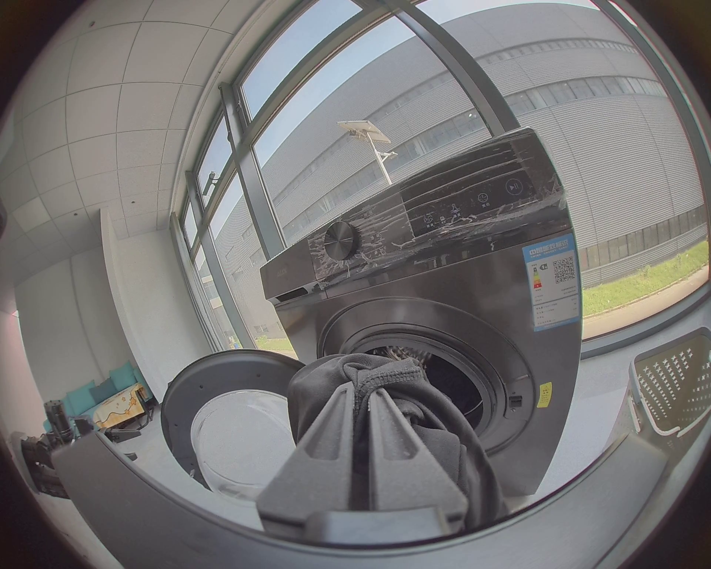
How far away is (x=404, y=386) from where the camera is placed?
92 millimetres

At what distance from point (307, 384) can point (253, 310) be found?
221.6 cm

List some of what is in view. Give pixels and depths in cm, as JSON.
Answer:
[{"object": "bunched garment", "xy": [385, 385], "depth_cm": 9.0}]

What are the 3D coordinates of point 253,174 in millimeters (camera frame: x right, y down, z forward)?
(-819, -868, 1284)

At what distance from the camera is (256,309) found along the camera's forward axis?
6.406ft

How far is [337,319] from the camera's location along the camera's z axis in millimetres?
366

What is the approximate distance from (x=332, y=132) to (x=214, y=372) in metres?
1.229

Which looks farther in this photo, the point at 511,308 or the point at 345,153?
the point at 345,153

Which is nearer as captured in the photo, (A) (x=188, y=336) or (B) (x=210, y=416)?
(B) (x=210, y=416)

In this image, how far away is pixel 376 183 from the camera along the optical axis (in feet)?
2.929

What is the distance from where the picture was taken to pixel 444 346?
0.268m

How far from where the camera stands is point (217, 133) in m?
1.525

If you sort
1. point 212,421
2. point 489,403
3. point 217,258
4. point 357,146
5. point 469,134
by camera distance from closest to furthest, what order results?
point 489,403
point 212,421
point 469,134
point 357,146
point 217,258

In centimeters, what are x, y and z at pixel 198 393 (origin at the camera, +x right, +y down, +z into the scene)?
(-33.2, 23.1, 29.7)

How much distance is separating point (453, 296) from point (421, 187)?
0.145m

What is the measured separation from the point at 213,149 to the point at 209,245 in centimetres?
123.4

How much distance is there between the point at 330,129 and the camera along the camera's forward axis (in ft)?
3.056

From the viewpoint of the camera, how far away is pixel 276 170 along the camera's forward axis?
1.252 meters
